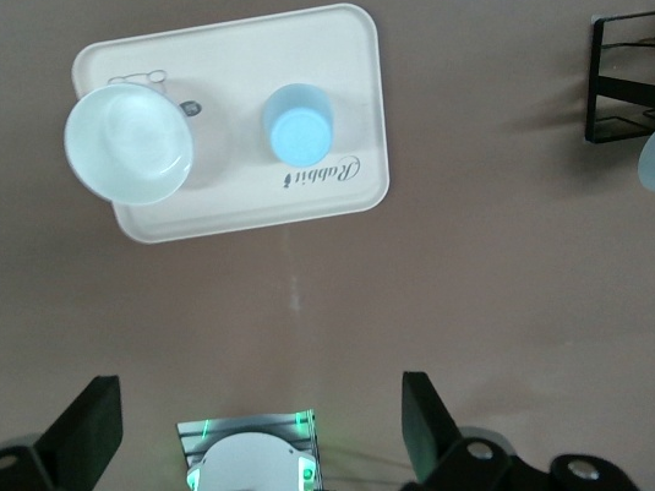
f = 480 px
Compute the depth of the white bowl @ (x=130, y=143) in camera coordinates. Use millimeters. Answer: ~491 mm
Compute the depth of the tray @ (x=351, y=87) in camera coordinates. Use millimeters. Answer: ~495 mm
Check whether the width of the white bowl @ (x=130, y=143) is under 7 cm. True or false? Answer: false
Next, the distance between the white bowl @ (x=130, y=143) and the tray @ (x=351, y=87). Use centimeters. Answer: ~23.7 cm
